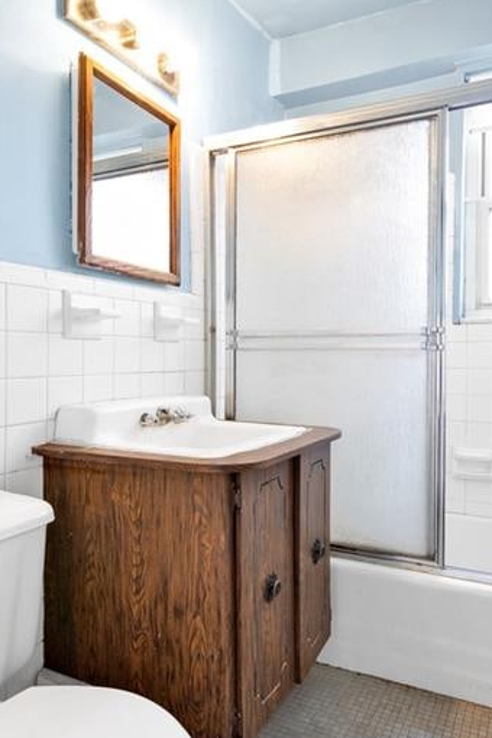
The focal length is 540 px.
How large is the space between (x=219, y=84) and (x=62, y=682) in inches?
86.7

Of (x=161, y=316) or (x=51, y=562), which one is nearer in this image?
(x=51, y=562)

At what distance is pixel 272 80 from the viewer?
105 inches

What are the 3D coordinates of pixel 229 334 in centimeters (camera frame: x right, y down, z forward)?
(-6, -13, 217)

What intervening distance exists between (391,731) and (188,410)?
3.80ft

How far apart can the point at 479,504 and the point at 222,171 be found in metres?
1.82

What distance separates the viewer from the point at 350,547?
1.83 metres

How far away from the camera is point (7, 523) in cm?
111

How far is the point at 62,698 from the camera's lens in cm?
104

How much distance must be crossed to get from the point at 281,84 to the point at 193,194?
0.94m

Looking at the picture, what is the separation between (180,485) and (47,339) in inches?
23.0

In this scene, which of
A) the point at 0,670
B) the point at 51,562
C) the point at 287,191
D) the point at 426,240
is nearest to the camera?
the point at 0,670

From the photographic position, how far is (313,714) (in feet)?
5.24

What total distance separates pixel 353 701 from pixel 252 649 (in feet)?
2.10

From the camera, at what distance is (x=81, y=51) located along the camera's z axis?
64.1 inches

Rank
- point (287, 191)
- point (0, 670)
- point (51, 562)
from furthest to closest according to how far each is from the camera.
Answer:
point (287, 191) → point (51, 562) → point (0, 670)

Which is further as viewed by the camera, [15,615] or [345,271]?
[345,271]

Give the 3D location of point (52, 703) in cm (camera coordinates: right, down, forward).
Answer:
(-36, 63, 103)

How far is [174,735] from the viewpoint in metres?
0.94

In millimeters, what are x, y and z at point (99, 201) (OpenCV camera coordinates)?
(-429, -493, 1674)

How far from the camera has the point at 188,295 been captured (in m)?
2.11

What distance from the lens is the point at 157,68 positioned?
1920mm
